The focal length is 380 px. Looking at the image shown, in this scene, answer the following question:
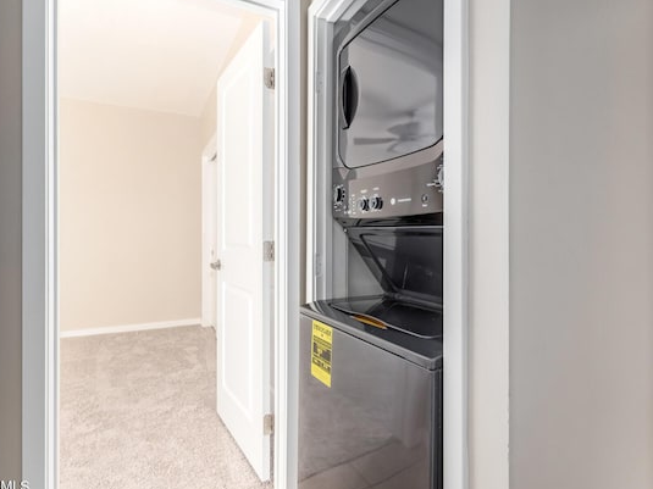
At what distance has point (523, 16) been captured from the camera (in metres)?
0.66

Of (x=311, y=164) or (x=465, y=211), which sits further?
(x=311, y=164)

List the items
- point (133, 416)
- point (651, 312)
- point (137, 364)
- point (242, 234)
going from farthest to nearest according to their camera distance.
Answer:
point (137, 364) > point (133, 416) > point (242, 234) > point (651, 312)

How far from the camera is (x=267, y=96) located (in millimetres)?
1750

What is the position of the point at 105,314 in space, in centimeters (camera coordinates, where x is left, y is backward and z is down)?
(261, -449, 83)

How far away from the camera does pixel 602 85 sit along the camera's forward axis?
0.66 metres

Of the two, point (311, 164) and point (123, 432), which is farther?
point (123, 432)

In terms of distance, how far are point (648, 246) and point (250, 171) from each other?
1604 millimetres

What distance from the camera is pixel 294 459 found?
1.61 metres

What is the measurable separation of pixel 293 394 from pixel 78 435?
1.47 m

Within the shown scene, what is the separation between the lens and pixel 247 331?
192 centimetres

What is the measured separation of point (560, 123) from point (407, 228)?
56cm

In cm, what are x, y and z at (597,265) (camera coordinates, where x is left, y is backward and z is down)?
(-48, -66, 4)

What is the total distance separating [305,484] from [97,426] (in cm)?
166

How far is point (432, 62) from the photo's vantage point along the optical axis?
3.30ft

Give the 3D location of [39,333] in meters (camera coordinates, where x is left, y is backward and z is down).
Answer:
(0.83, -1.10, 0.26)

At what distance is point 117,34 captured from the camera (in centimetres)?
297

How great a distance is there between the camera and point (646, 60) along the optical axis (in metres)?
0.63

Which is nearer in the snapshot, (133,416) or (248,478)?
(248,478)

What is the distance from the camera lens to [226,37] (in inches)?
118

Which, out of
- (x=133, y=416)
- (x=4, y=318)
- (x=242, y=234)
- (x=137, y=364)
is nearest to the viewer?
(x=4, y=318)

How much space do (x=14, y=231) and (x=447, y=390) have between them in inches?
48.1

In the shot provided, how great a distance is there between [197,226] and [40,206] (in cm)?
393
